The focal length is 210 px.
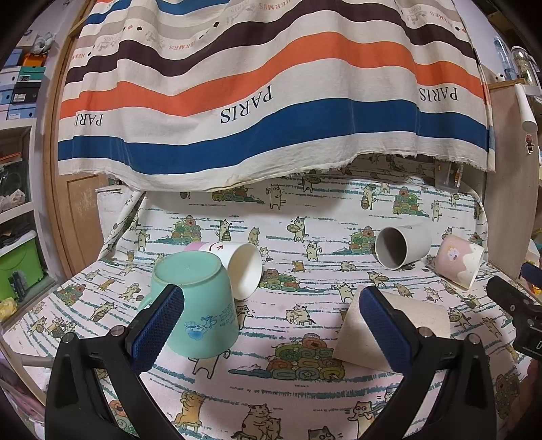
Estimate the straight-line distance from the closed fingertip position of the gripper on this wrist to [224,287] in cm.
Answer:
6.9

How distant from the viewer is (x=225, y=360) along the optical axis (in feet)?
0.567

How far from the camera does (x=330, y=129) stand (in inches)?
11.16

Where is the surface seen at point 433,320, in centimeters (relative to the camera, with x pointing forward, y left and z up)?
(12.7, -14.4, -8.3)

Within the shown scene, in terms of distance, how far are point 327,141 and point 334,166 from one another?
39 mm

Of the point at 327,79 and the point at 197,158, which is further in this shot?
the point at 197,158

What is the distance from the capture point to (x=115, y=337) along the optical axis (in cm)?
5.7

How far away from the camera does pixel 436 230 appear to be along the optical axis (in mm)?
387

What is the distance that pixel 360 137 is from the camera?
34.3 centimetres

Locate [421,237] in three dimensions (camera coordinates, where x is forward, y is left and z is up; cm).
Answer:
(32.6, -29.4, -2.2)

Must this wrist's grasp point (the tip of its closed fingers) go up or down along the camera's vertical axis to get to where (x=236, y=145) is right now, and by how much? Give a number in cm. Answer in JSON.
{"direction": "up", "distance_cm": 17.8}

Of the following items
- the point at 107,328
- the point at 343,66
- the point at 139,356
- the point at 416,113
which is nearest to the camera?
the point at 139,356

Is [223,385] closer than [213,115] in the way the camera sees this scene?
Yes

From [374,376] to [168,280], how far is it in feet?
0.696

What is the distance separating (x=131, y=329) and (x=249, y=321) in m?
0.188

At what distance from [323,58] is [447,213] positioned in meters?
0.449

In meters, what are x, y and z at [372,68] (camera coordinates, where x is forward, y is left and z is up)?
(0.283, -0.202, 0.310)

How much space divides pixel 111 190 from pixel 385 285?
69.0 cm

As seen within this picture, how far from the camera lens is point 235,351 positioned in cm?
18.6

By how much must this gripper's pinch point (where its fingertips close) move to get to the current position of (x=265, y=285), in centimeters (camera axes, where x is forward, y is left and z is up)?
(17.5, 0.7, -5.5)

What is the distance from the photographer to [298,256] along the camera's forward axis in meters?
0.404

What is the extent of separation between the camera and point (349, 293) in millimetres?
283

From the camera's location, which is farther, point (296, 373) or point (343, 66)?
point (343, 66)

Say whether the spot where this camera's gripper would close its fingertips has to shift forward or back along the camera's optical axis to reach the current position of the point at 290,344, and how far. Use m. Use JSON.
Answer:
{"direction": "forward", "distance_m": 0.067}

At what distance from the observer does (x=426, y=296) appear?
247 mm

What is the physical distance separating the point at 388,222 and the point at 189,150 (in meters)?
0.437

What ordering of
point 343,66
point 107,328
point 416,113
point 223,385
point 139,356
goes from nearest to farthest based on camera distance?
point 139,356 → point 223,385 → point 107,328 → point 343,66 → point 416,113
